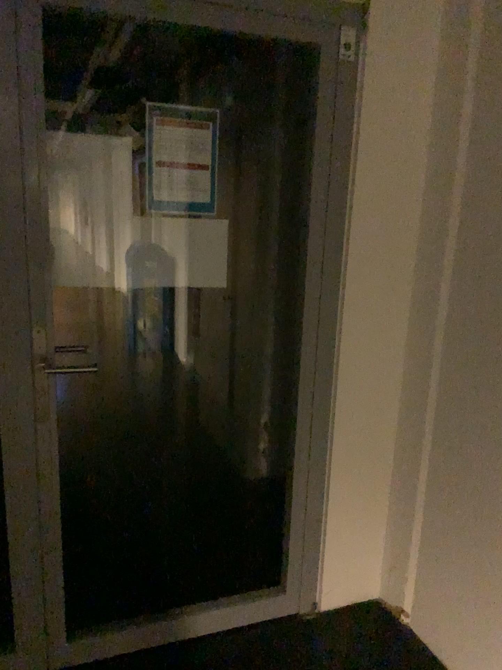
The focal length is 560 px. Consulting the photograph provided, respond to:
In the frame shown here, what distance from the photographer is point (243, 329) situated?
3.14 metres

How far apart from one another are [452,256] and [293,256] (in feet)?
3.76

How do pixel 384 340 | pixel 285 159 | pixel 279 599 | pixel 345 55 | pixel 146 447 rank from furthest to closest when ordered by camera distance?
pixel 146 447 → pixel 285 159 → pixel 279 599 → pixel 384 340 → pixel 345 55

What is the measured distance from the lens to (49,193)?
1529 mm

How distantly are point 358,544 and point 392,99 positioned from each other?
62.2 inches

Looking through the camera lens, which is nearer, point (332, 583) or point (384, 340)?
point (384, 340)

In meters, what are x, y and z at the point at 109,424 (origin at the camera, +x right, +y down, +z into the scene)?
(-0.95, 0.66, 3.80)

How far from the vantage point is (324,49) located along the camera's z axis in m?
1.70

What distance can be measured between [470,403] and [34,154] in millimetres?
1458

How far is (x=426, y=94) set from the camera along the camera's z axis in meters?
1.78

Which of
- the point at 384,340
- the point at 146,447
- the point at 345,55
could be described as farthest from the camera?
the point at 146,447

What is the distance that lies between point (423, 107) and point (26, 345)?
4.66 feet

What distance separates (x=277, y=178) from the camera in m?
2.78

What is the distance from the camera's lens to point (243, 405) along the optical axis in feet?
10.5

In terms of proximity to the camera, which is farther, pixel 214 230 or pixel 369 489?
pixel 369 489

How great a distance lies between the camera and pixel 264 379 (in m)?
2.97

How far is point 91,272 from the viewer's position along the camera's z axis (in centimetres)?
162

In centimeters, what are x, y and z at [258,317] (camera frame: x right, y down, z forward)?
(5, -6, 295)

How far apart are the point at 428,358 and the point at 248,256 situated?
4.17 ft

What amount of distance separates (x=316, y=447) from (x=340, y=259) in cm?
66

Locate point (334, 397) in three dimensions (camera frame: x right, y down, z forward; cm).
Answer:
(29, 24, 193)

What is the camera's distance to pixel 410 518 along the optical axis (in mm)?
2006

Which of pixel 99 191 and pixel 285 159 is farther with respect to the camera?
pixel 285 159
